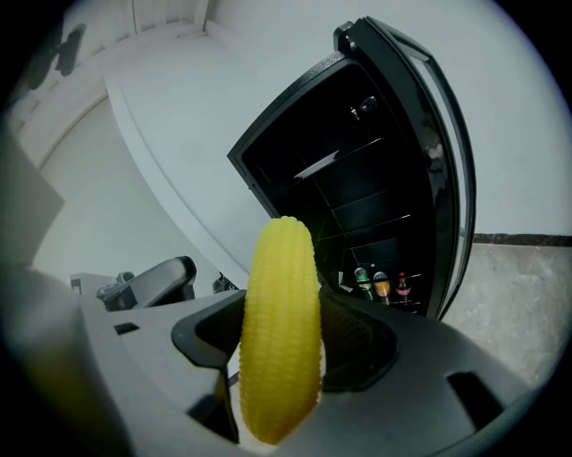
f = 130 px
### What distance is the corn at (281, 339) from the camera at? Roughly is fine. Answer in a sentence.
It's about 6 centimeters away.

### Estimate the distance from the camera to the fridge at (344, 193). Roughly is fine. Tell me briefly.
Close to 56 centimeters.

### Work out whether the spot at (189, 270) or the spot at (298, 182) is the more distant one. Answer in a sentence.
My answer is the spot at (298, 182).

